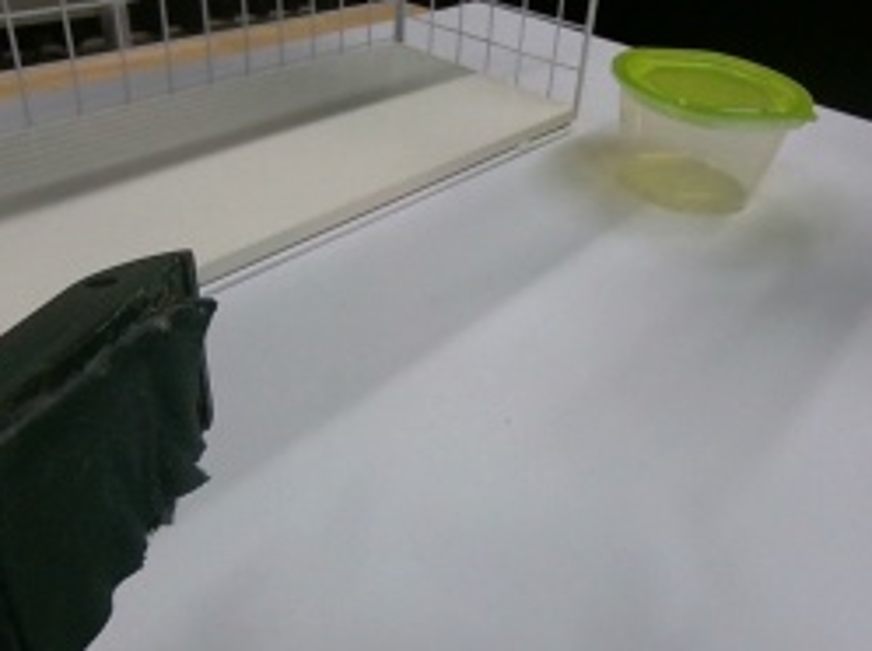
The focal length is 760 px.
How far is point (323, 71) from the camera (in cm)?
47.8
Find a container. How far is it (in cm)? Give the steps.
Location: (695, 145)
Opposite edges: (625, 131), (789, 131)
Size in the image = 789 - 625 = 164 px
True size ≈ 8.2 cm
Depth = focal length · true size / size in the image = 760 · 8.2 / 164 = 38.0 cm
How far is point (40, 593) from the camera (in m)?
0.06
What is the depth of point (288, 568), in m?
0.20
